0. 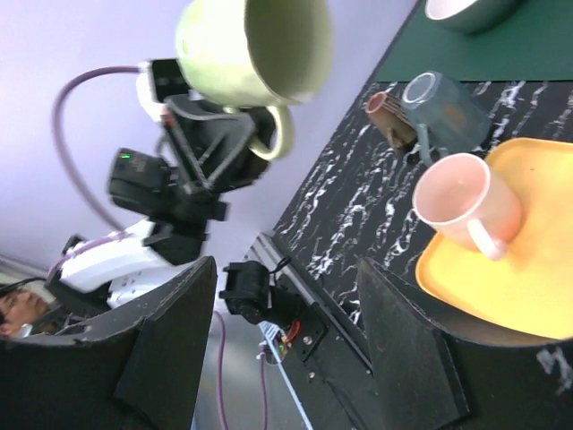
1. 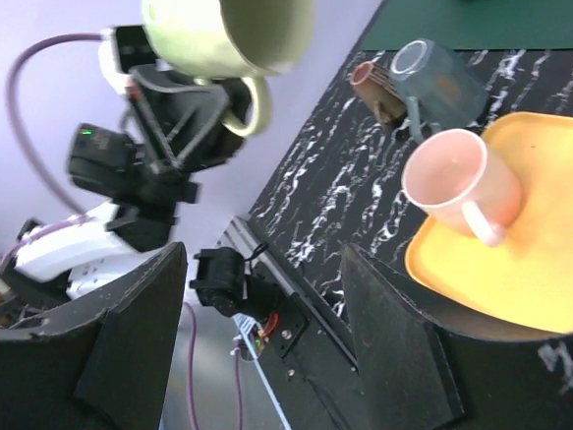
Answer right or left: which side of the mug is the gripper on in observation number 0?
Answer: Left.
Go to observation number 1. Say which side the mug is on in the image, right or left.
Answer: Right.
